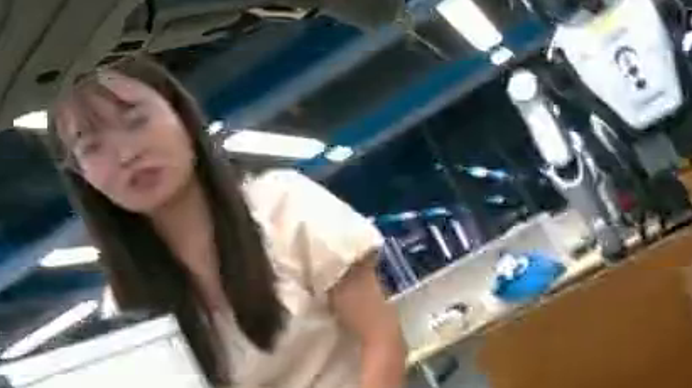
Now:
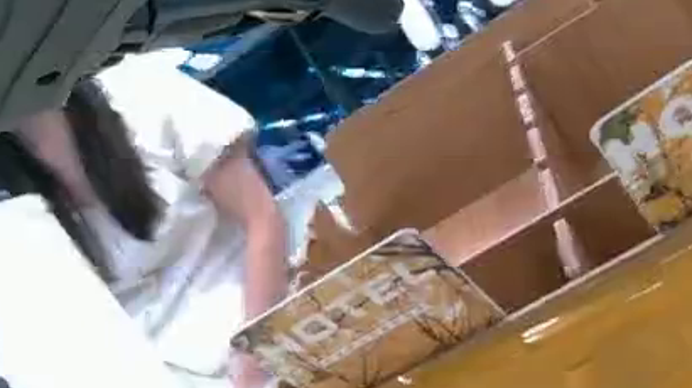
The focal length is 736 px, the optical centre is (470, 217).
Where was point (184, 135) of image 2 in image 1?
[314, 246]
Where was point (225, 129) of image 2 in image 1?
[355, 244]
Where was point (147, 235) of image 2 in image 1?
[268, 345]
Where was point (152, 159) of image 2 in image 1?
[283, 270]
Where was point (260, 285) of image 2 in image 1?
out of view
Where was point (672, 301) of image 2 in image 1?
out of view
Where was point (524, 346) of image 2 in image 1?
out of view
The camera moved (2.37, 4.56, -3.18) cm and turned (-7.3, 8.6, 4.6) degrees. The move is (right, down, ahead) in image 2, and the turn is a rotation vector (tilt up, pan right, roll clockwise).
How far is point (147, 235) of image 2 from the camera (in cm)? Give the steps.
Match in image 1: (268, 345)
Lens distortion: small
Corrected for the turn = (268, 345) rotated by (7.3, -8.6, -4.6) degrees = (155, 275)
Disparity in y = 275 - 235 = 40 px
Pixels from centre = 275 - 217 = 58 px
Depth = (focal length * move down - pixels from centre * move ahead) / disparity = (736 * 4.56 - 58 * (-3.18)) / 40 = (3356.16 - (-184.44)) / 40 = 3540.6 / 40 = 88.5 cm
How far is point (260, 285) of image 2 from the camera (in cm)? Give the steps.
Match in image 1: out of view, so can't triangulate
Estimated depth ~ 86.2 cm
